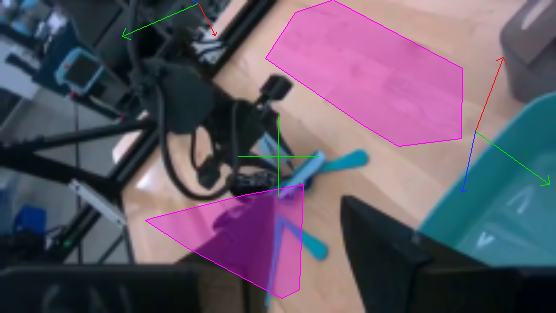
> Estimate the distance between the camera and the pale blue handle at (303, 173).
38.7 centimeters.
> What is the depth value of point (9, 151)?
52.5 centimeters.
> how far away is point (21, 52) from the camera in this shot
209.7 centimeters.
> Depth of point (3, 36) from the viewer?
200.6 centimeters.
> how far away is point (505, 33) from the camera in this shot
24.4 centimeters.
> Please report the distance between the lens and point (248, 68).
59.4 centimeters.
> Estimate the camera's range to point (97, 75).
226.0 centimeters.
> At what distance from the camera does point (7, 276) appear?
3.5 centimeters.
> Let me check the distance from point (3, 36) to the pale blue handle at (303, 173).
272.9 centimeters.
